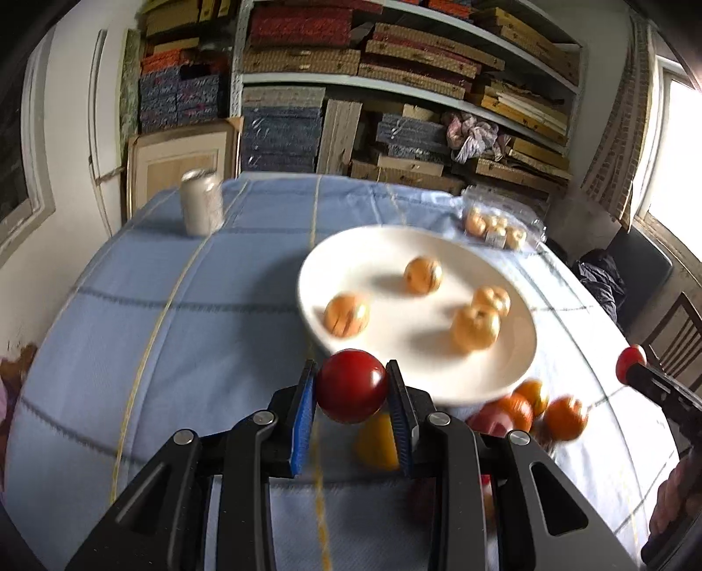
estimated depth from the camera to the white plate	32.4cm
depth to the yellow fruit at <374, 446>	14.6cm
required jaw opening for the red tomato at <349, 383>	3.1cm
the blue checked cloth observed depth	21.7cm
